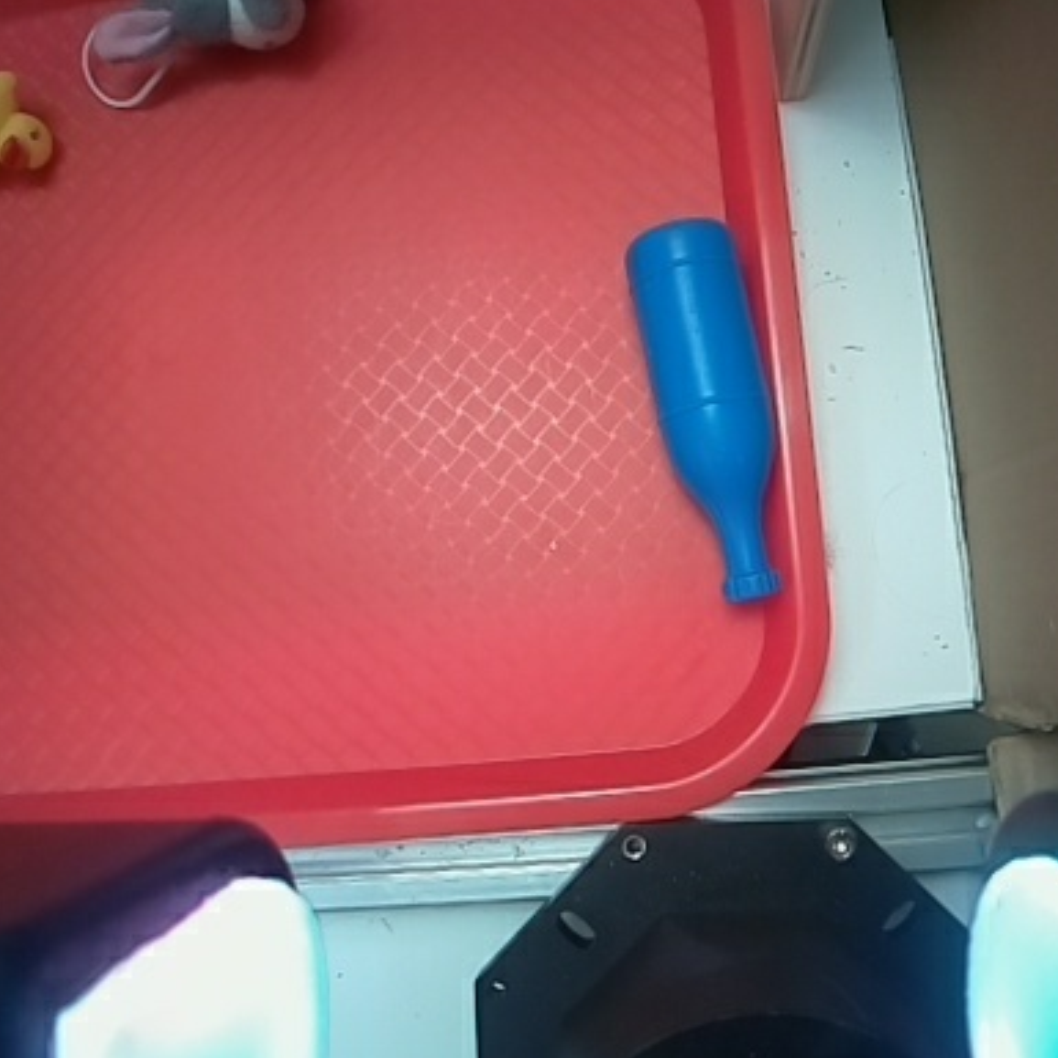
object width the blue plastic bottle (millimeters): 33
physical length of the blue plastic bottle (millimeters): 113
